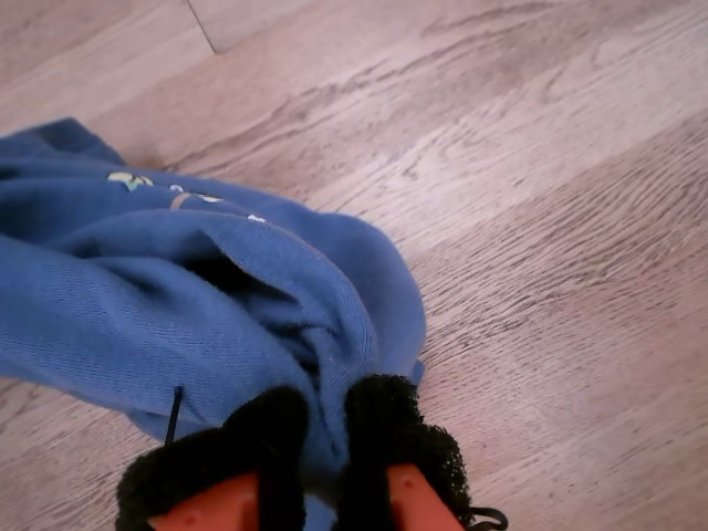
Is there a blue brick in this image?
No.
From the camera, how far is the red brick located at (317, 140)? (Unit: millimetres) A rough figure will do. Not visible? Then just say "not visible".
not visible
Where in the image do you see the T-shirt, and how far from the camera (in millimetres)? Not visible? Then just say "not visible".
(167, 321), 132 mm
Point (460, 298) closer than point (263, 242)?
No.
